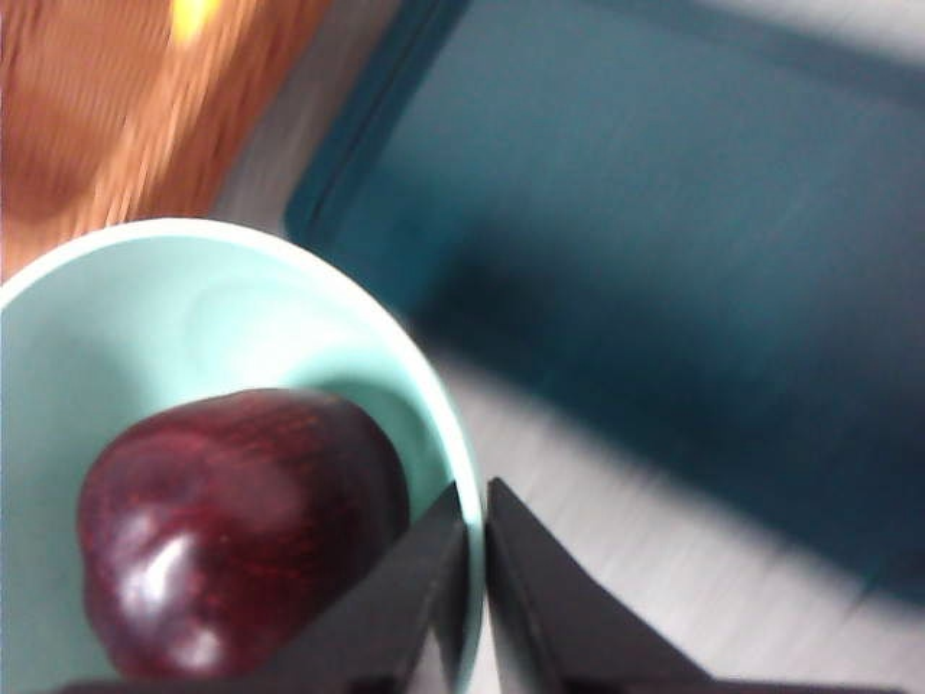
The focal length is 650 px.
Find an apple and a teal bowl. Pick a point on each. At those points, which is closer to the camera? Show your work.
Apple: at (236, 509), depth: about 11.3 cm
Teal bowl: at (139, 318), depth: about 14.7 cm
Depths: 11.3 < 14.7
Closer: apple
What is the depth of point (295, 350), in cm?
15.6
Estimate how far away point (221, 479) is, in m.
0.114
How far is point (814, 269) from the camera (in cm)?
21.0
